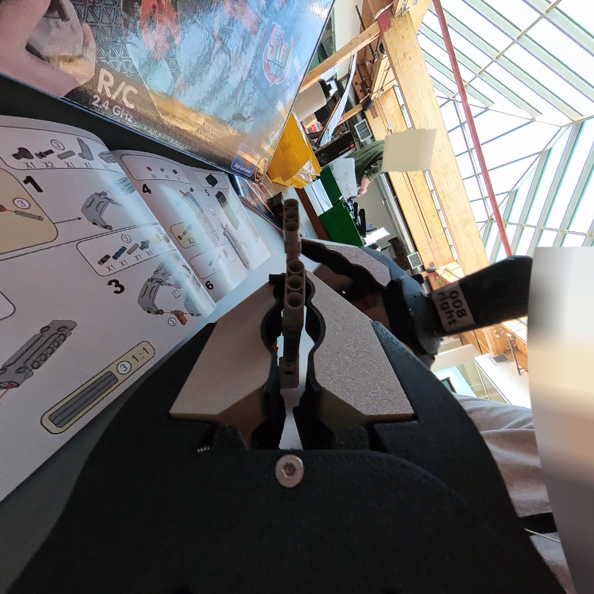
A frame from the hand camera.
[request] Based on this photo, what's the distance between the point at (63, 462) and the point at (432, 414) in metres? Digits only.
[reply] 0.127
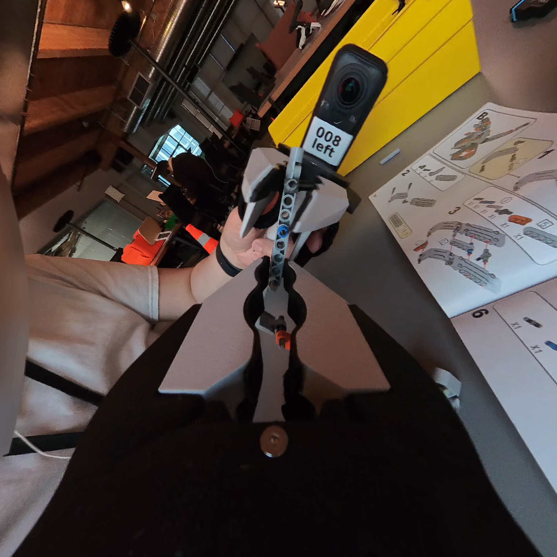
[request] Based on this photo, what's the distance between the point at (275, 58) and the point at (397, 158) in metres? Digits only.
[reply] 2.649
